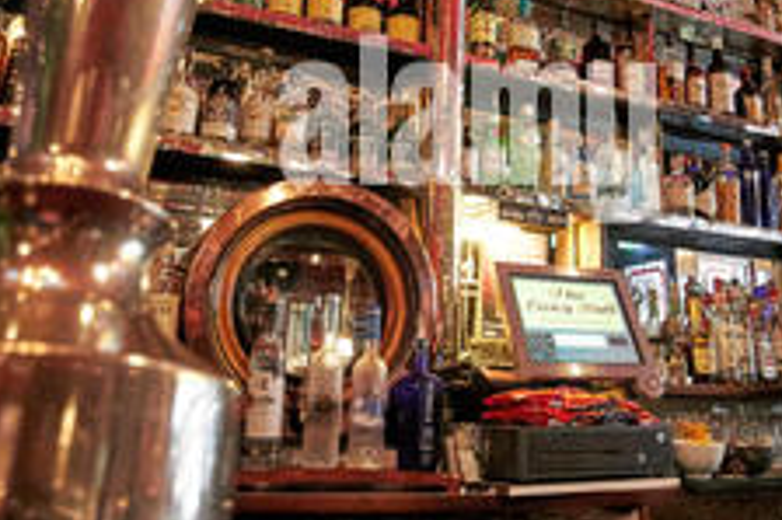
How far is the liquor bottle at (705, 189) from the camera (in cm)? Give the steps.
Edges: (704, 164), (705, 220)
Actual size ~ 23.4 cm
Size in the image = sqrt((705 - 704)**2 + (220 - 164)**2) = 56 px
Focal length ~ 760 px
Distance from the camera = focal length * actual size / size in the image = 760 * 23.4 / 56 = 317.6 cm
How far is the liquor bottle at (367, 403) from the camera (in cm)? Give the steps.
Edges: (371, 338), (364, 466)
Actual size ~ 31.9 cm
Size in the image = sqrt((371 - 364)**2 + (466 - 338)**2) = 128 px
Distance from the camera = focal length * actual size / size in the image = 760 * 31.9 / 128 = 189.4 cm
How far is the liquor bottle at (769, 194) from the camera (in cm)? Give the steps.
Edges: (768, 152), (769, 229)
Actual size ~ 33.0 cm
Size in the image = sqrt((769 - 768)**2 + (229 - 152)**2) = 77 px
Distance from the camera = focal length * actual size / size in the image = 760 * 33.0 / 77 = 325.7 cm
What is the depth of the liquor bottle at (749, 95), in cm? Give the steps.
Edges: (750, 68), (751, 124)
Actual size ~ 25.0 cm
Size in the image = sqrt((751 - 750)**2 + (124 - 68)**2) = 56 px
Distance from the camera = focal length * actual size / size in the image = 760 * 25.0 / 56 = 339.3 cm
